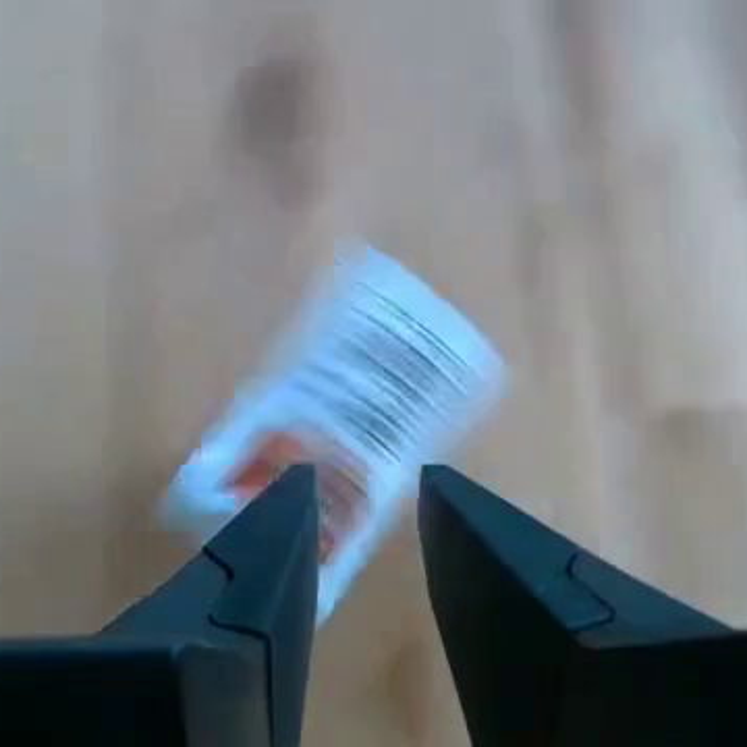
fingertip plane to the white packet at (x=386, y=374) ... 0.026 meters
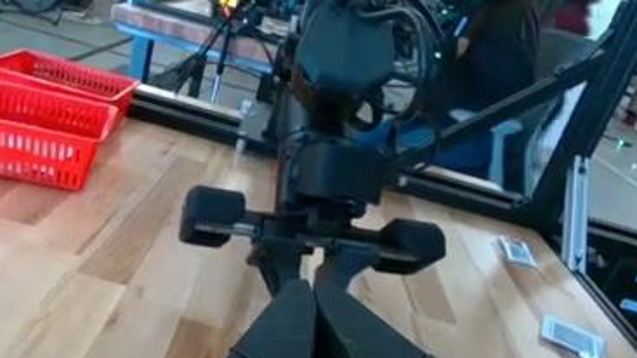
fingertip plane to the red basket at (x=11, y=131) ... 0.381 meters
